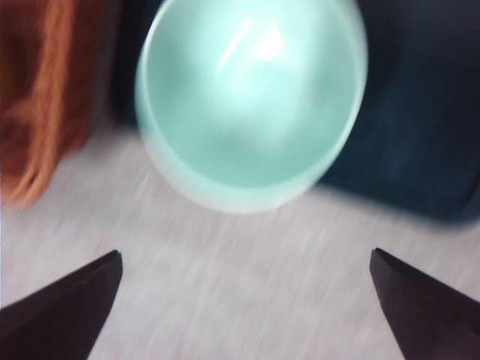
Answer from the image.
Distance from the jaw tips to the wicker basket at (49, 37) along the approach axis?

approximately 0.114 meters

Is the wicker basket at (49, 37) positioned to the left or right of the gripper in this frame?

left

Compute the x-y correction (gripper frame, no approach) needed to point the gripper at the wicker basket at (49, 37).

0.117 meters to the left; 0.078 meters up

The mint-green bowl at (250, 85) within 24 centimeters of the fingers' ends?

yes

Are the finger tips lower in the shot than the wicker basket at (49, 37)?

yes

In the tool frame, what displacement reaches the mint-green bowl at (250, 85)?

0.003 meters to the right; 0.049 meters up; 0.128 meters forward

